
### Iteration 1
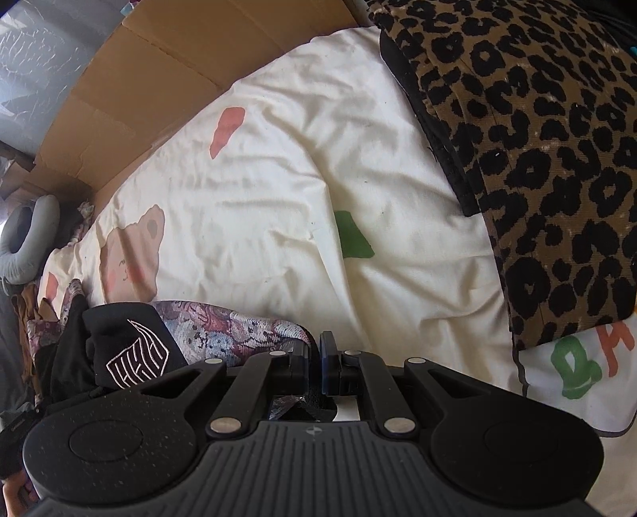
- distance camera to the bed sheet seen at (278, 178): 25.1 cm
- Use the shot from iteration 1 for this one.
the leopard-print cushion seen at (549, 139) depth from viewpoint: 11.2 cm

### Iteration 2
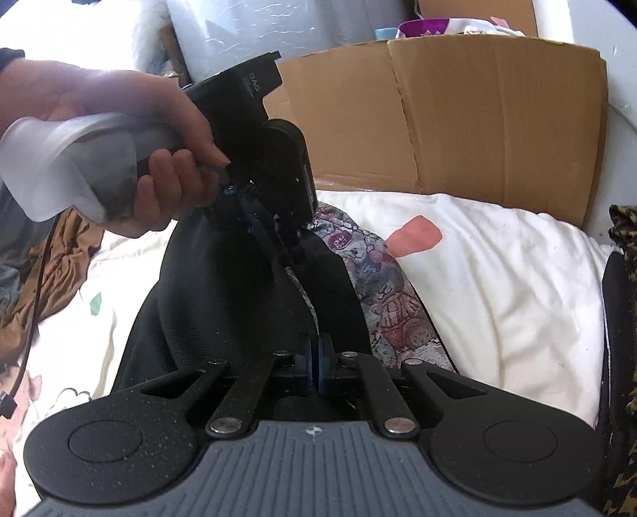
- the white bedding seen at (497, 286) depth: 21.8 cm
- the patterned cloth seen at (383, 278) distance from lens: 25.6 cm

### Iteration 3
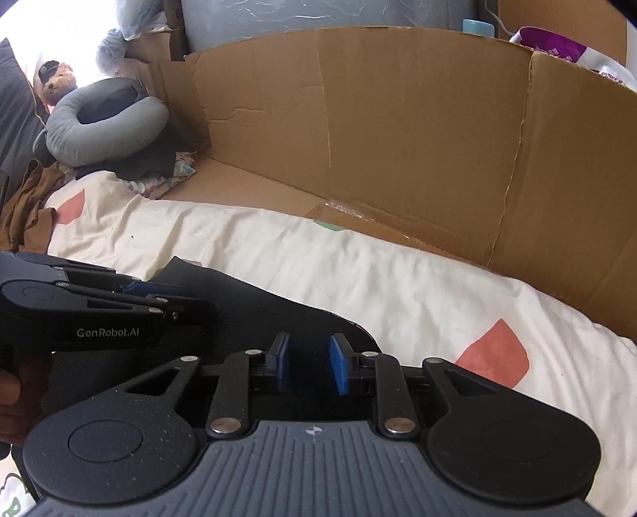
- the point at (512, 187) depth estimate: 19.4 cm
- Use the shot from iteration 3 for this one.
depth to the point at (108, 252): 31.4 cm

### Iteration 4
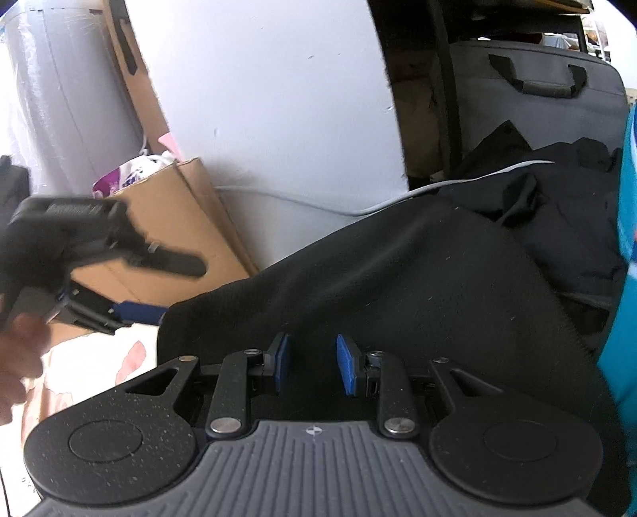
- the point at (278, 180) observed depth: 31.2 cm
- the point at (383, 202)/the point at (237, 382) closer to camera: The point at (237, 382)
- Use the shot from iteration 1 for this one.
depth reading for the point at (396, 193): 19.5 cm
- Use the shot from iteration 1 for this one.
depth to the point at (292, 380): 9.2 cm
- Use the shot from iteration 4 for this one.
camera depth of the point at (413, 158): 51.9 cm
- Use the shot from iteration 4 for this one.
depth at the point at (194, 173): 27.7 cm
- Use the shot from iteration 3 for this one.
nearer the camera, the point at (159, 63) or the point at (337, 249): The point at (337, 249)
